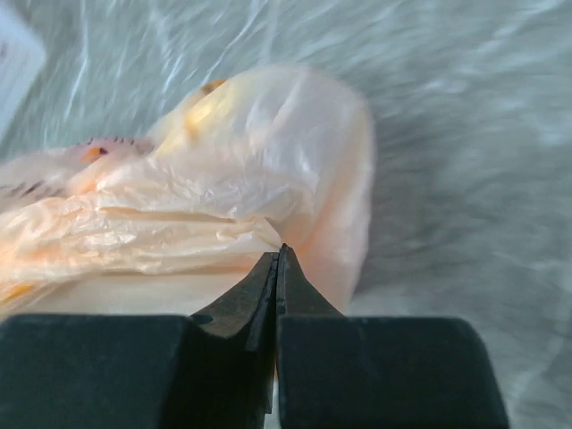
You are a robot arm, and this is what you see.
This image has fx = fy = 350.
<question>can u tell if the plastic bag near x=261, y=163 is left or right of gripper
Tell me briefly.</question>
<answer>Measured against the claw, the plastic bag near x=261, y=163 lies left.</answer>
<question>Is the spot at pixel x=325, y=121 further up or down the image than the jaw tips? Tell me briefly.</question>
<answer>In the image, the spot at pixel x=325, y=121 appears further up.</answer>
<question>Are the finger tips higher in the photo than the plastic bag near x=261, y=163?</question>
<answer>No.</answer>
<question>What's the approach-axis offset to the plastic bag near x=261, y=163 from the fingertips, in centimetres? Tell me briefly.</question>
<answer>The gripper's remaining advance to be level with the plastic bag near x=261, y=163 is 6.1 centimetres.</answer>
